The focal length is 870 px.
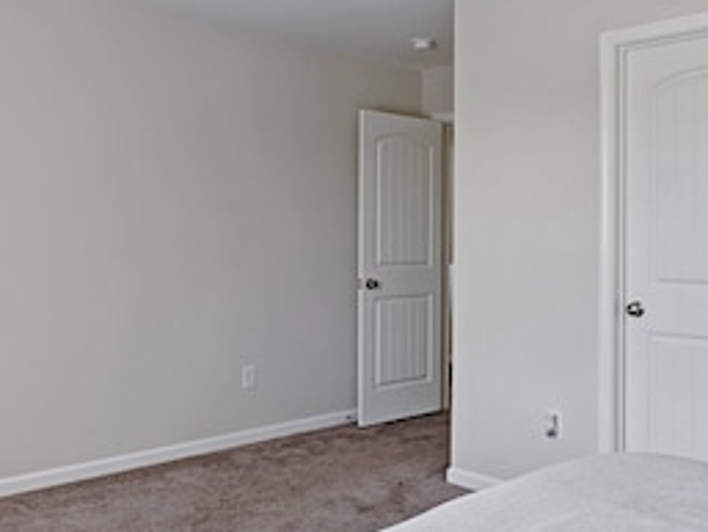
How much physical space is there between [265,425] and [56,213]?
1740mm

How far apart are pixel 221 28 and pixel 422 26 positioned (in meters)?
1.11

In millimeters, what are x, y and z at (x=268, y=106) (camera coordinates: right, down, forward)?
(-488, -934, 5069)

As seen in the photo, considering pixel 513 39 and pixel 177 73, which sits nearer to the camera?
pixel 513 39

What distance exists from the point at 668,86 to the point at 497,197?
35.9 inches

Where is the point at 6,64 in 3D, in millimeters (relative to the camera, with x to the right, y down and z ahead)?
(-1578, -924, 4035)

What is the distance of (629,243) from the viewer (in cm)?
354

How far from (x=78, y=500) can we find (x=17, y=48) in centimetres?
207

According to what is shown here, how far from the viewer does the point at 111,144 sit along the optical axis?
14.5ft

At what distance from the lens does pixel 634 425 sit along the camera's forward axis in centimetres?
355

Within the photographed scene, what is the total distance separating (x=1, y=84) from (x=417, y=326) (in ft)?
9.69

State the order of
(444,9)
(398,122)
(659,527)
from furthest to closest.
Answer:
(398,122), (444,9), (659,527)

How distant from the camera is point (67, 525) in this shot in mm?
3659

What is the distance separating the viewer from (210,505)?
3.90 meters

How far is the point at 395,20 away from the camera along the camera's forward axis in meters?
4.55

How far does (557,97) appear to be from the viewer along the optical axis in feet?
12.2

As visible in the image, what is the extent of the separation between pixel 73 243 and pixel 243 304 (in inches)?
42.1

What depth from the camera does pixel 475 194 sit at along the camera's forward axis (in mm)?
4053

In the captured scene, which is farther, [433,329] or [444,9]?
[433,329]

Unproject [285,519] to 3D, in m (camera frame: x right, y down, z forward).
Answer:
(-0.28, 1.05, 3.71)

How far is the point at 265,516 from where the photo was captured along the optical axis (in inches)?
148

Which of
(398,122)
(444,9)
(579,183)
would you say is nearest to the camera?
(579,183)

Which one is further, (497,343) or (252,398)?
(252,398)
